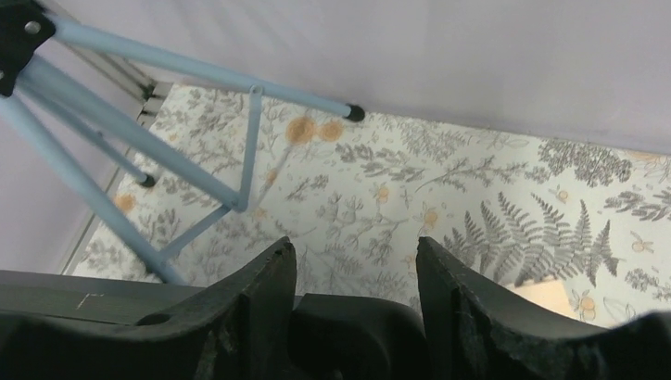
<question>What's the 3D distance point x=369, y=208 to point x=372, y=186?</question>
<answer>Close to 2.4 centimeters.</answer>
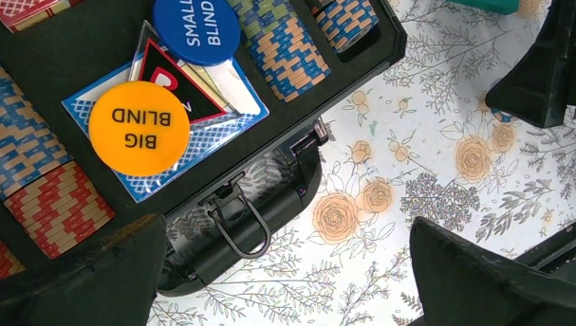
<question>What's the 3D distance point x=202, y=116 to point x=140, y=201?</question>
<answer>Close to 5.8 centimeters.</answer>
